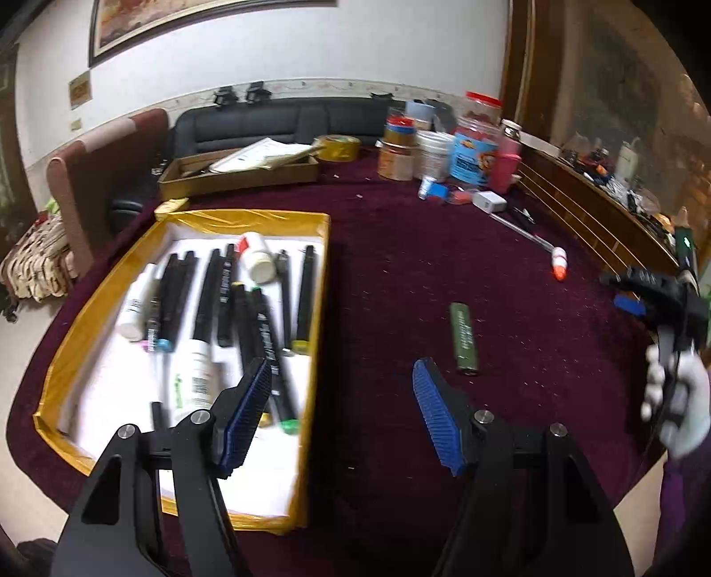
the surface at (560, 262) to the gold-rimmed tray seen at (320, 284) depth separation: 10.6 cm
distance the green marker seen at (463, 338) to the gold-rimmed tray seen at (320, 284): 13.9 cm
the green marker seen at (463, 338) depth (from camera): 23.4 cm
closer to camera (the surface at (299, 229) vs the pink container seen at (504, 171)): The surface at (299, 229)
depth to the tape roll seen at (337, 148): 59.9 cm
